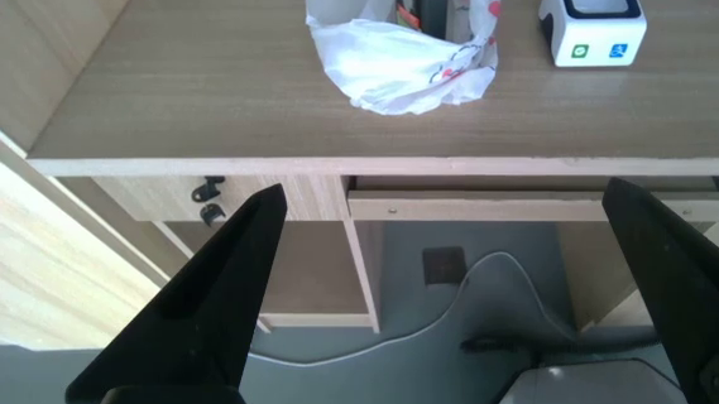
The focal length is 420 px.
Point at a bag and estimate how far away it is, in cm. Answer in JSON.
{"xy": [402, 72], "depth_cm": 41.5}
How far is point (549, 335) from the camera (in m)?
1.01
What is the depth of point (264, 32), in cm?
53.9
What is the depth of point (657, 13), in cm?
57.1
